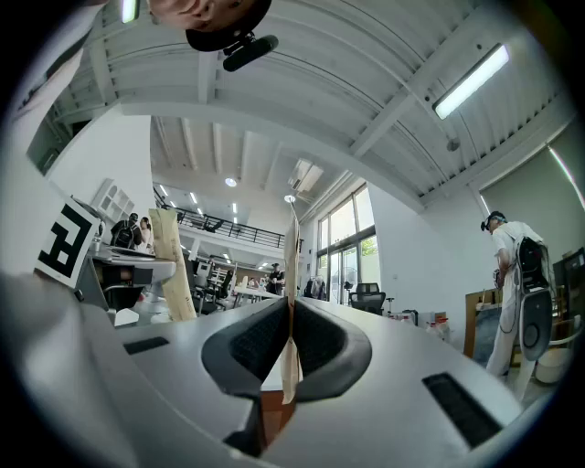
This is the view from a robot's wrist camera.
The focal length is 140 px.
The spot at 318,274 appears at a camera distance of 18.6 feet.
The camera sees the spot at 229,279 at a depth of 11.9 feet.
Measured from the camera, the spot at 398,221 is 8.5 feet away.
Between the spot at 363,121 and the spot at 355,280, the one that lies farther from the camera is the spot at 355,280.
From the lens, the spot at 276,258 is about 21.8 feet away.
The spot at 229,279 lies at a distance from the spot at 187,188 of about 17.9 feet.
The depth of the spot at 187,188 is 19.1 feet.
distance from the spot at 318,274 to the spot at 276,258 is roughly 7.2 feet
